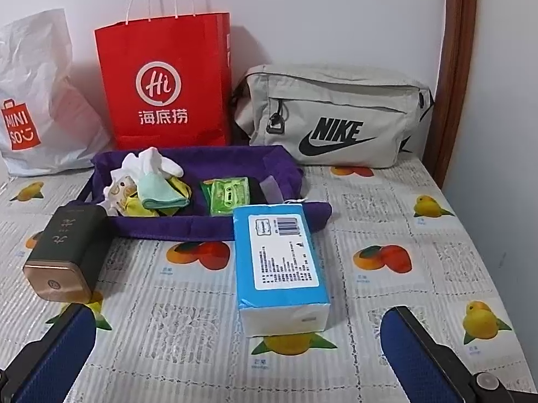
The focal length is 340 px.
Input: In the real world, how wide is the blue tissue pack near (281, 293)?
Output: roughly 0.088 meters
Input: distance the red paper bag near (166, 71) and the white plastic bag near (47, 130)
Output: roughly 0.245 meters
Input: What depth does the camera see the grey Nike pouch near (351, 116) at?
Output: roughly 0.565 meters
